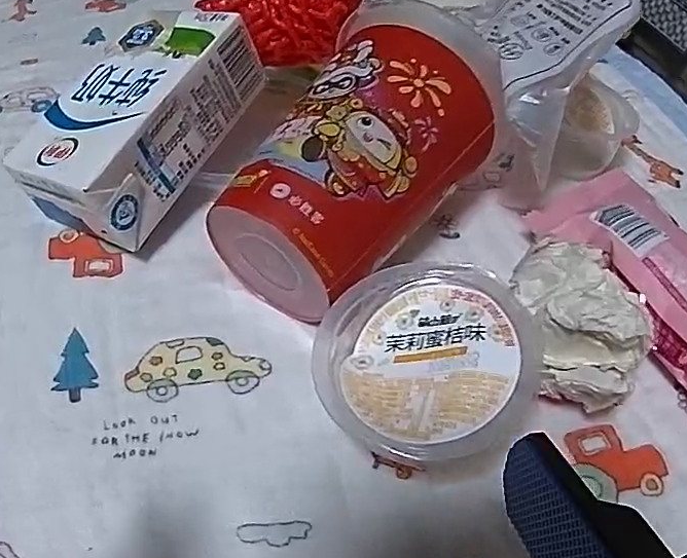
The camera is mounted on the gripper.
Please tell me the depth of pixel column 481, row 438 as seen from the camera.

0.171 m.

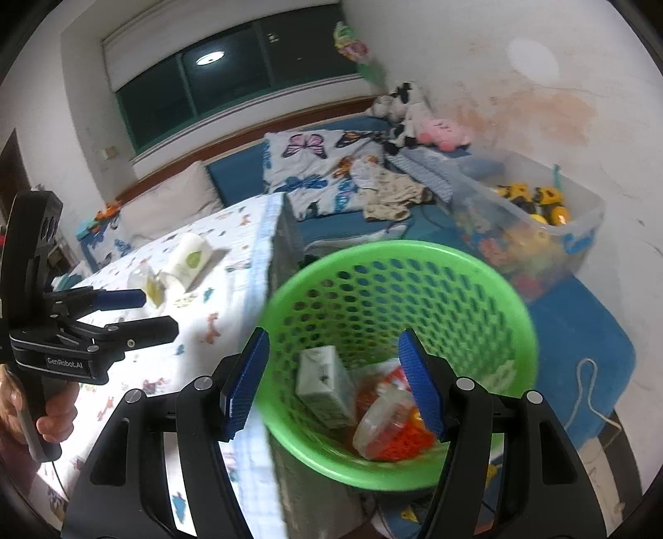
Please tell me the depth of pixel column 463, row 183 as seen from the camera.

0.616 m.

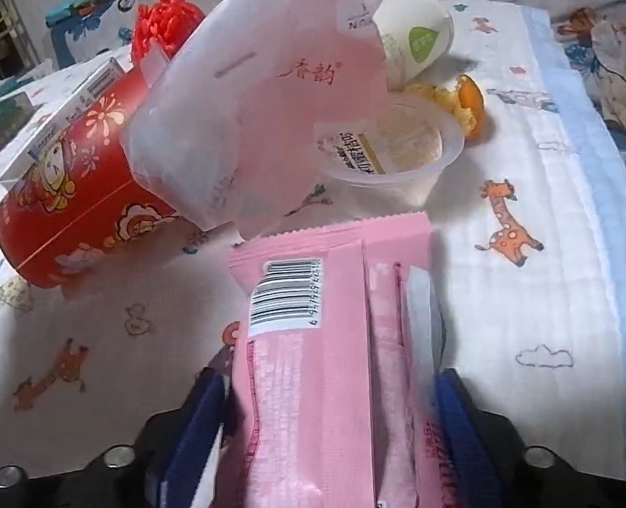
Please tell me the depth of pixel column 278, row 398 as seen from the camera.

0.100 m.

